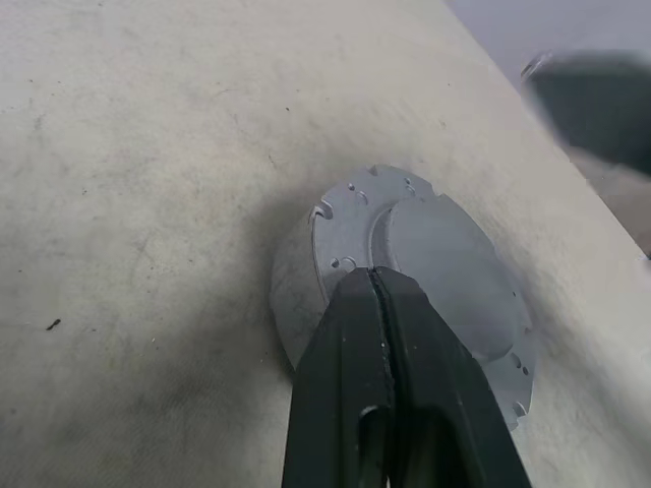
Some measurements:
What is the depth value of the flat silver lid at (437, 270), in millimeters?
121mm
Camera distance of the point at (340, 310), in millimeters?
76mm
Range to the point at (460, 366), in millimeters?
65mm
Is the point at (512, 315) out past 200mm from the camera? (yes/no)
No
what is distance of the point at (126, 168) to the camera
Measure in millimeters.
119mm
Estimate the depth separation of the point at (155, 423) relative to the point at (339, 345). Measure in millimeters.
24mm
Give me the range from the camera to the point at (92, 56). Measure in millimeters.
133mm
Can you estimate how far the point at (512, 315) is from the flat silver lid at (437, 270), in millimeters?
35mm
